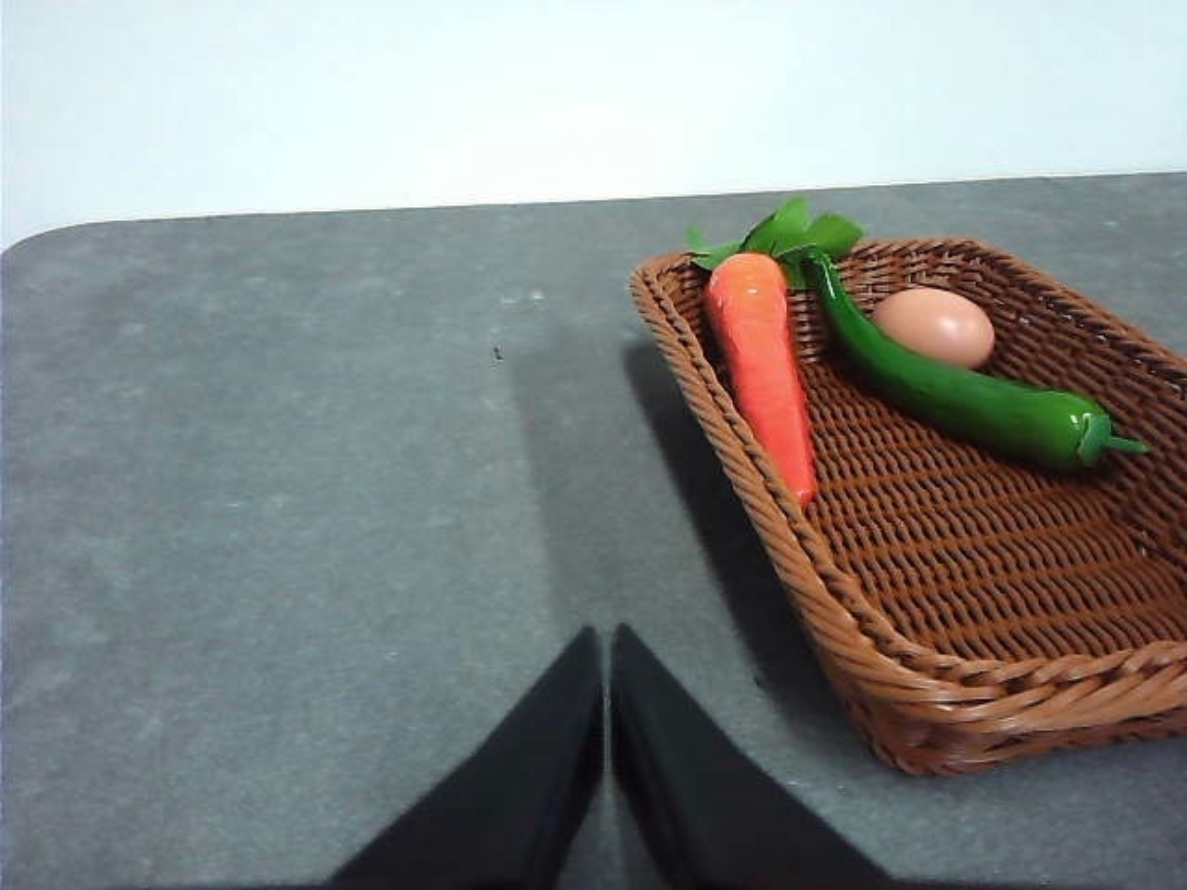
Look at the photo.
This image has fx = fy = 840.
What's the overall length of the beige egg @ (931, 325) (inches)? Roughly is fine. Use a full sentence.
A ruler laid along the beige egg @ (931, 325) would read about 2 in.

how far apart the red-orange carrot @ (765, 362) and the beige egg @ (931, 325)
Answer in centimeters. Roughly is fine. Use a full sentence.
A straight line from the red-orange carrot @ (765, 362) to the beige egg @ (931, 325) would be 10 cm long.

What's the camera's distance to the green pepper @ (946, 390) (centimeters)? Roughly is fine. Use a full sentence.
Seen from the camera, the green pepper @ (946, 390) lies at a depth of 37 cm.

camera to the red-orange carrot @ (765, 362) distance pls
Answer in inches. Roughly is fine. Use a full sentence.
The red-orange carrot @ (765, 362) has a depth from the camera of 14 in.

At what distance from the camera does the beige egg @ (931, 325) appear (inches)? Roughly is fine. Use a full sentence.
Seen from the camera, the beige egg @ (931, 325) lies at a depth of 16 in.

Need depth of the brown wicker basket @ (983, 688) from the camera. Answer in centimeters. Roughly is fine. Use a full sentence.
The brown wicker basket @ (983, 688) appears at a camera distance of 19 cm.

